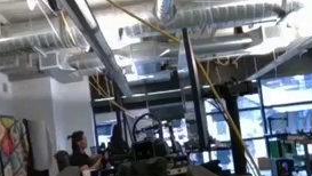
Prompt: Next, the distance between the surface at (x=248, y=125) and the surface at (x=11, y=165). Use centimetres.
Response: Approximately 378.8 cm.

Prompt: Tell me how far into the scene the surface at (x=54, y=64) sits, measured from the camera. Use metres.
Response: Approximately 5.257 m.

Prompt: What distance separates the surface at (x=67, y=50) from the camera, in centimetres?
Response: Approximately 504.0 cm.

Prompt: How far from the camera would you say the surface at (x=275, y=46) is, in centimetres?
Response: Approximately 560.6 cm.

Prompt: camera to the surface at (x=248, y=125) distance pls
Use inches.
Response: Approximately 240.2 in.

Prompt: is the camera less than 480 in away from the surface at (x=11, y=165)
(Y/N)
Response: Y.

